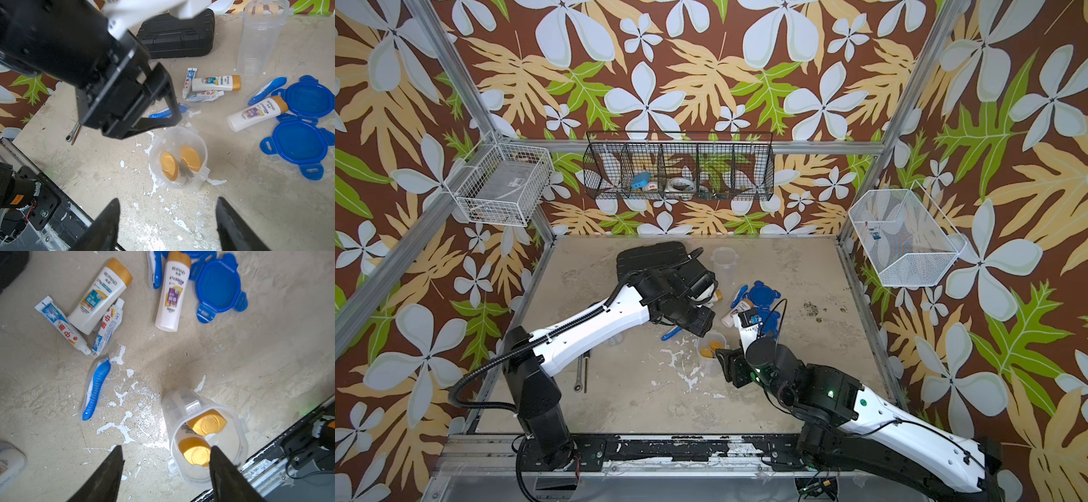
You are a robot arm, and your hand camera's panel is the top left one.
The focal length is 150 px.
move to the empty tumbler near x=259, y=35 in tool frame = 178 mm right, 101 mm up, 263 mm forward
